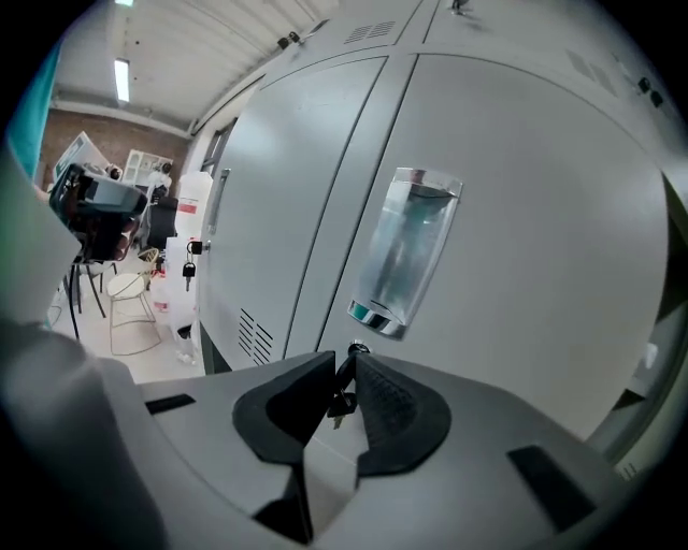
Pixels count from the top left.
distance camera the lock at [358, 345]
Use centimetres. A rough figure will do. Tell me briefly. The lock at [358, 345] appears at a camera distance of 11 cm.
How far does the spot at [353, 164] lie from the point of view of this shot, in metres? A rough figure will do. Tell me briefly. From where the picture was taken, the spot at [353, 164] is about 0.11 m away.
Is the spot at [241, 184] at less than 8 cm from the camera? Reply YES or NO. NO.
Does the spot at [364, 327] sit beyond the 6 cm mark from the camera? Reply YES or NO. YES.
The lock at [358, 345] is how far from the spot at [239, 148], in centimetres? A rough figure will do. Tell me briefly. The spot at [239, 148] and the lock at [358, 345] sit about 32 cm from each other.
